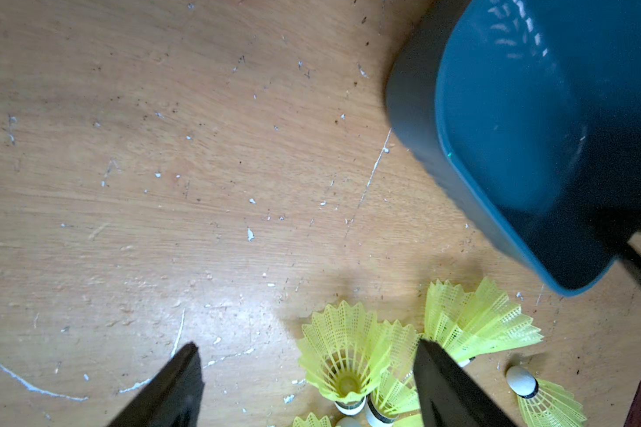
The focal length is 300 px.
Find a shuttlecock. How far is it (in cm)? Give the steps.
Position in the image: (549, 408)
Endpoints: (522, 415), (568, 392)
Apparent size = sqrt((568 - 522)^2 + (415 - 392)^2) = 51 px
Actual size: about 5.9 cm
Distance from the camera = focal length * actual size / apparent size = 300 * 5.9 / 51 = 34.7 cm
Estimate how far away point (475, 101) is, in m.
0.242
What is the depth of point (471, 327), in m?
0.262
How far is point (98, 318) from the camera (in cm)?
16.8
